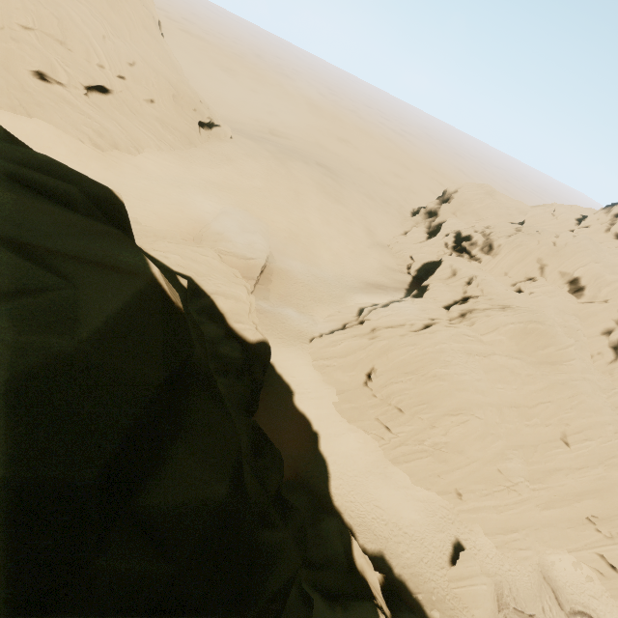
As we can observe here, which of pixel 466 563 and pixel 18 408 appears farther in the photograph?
pixel 466 563

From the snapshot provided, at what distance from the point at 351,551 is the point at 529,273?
143 ft

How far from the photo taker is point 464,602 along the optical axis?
2564 cm

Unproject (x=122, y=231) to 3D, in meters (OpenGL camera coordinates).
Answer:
(-2.79, 1.16, -4.62)

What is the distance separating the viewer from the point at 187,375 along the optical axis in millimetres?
3451

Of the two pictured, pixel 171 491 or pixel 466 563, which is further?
pixel 466 563

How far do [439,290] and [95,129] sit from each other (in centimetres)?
4728

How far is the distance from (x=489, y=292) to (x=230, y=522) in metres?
43.5

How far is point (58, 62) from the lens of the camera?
33781mm

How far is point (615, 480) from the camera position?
95.8 ft

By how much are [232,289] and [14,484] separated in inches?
809

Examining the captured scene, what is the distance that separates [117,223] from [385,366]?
2895cm

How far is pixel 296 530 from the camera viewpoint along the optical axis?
473 cm

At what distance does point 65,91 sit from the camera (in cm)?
3544

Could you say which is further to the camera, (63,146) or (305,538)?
(63,146)

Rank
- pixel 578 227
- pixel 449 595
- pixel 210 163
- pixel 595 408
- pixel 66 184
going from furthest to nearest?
pixel 578 227 → pixel 210 163 → pixel 595 408 → pixel 449 595 → pixel 66 184

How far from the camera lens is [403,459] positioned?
3072 centimetres

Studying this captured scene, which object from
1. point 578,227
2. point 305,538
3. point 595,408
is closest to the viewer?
point 305,538

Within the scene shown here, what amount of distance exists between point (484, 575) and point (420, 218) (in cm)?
7083

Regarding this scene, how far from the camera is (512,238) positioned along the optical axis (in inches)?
1826

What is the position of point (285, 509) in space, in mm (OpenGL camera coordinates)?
(-379, -3207, -4945)

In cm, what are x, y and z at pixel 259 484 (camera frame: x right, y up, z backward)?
(-77, -272, -480)

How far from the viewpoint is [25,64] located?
3253 centimetres
